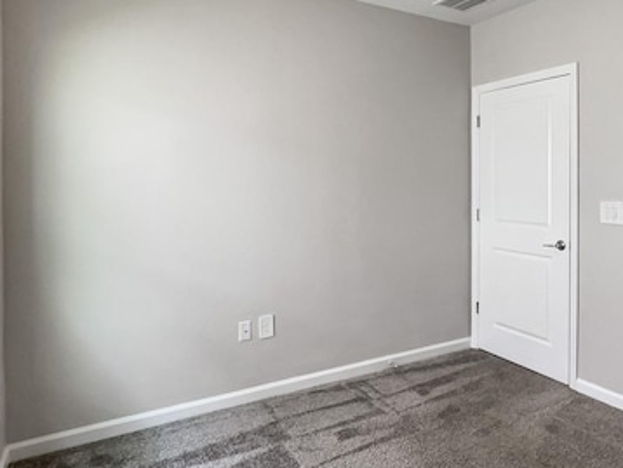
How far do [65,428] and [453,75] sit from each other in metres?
3.26

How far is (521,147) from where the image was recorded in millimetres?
3262

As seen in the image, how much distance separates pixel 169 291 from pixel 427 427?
5.11 ft

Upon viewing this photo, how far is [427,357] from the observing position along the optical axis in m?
3.57

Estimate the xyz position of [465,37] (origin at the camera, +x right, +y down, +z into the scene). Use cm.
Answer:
(116, -147, 365)

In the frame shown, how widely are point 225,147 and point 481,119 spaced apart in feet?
6.28

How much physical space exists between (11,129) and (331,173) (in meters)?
1.67

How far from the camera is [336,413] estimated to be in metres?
2.82

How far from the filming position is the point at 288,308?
3118mm

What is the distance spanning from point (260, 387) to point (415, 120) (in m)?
2.06

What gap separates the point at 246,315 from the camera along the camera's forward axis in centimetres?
299

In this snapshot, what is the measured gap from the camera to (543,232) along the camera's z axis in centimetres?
312

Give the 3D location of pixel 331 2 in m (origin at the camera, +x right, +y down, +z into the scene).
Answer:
(0.14, -1.46, 3.18)

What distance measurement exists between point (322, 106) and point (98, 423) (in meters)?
2.16

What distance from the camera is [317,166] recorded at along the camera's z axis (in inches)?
125

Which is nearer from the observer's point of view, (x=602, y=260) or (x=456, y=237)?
(x=602, y=260)

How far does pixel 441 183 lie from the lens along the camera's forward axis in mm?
3613

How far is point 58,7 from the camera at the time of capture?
2534 mm

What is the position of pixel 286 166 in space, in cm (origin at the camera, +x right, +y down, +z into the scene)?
(-14, -41, 307)

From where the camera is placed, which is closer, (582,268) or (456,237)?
(582,268)

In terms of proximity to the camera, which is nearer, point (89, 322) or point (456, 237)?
point (89, 322)
